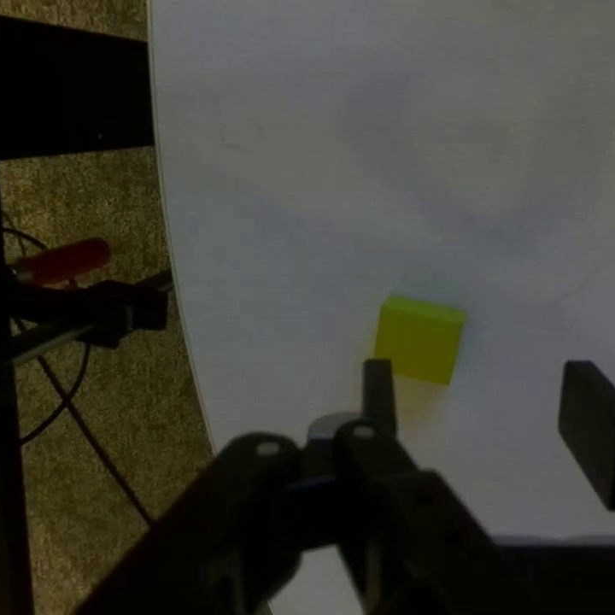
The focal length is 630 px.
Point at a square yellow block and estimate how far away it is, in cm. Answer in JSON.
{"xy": [418, 340], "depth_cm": 24.7}
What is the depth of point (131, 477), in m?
1.293
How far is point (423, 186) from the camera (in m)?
0.242
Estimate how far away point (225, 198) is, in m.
0.261
